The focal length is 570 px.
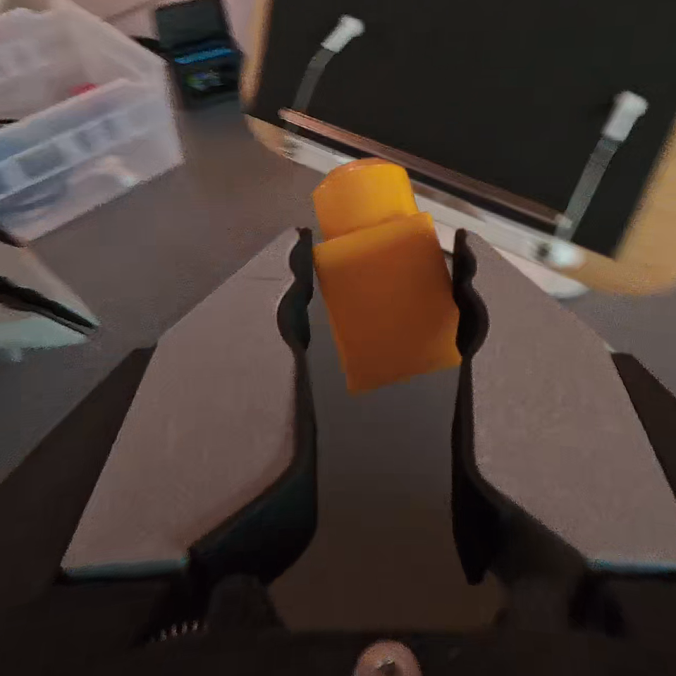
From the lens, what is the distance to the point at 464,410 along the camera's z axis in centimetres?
8.4

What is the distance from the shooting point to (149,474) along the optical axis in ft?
0.25

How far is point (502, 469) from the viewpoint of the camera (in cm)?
7.4

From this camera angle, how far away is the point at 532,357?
91mm

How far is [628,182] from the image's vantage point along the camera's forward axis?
0.29 meters

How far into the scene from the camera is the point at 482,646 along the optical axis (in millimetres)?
54

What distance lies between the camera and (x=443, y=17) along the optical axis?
1.047 feet

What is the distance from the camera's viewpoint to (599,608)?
2.47 inches

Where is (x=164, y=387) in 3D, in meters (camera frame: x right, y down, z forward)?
(-0.026, 0.007, 0.089)

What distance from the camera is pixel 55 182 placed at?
482mm

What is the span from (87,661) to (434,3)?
1.179 ft

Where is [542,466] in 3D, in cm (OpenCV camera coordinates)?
(2.7, 1.6, 7.4)

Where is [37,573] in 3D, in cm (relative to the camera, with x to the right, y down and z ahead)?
(-3.2, 2.5, 6.7)
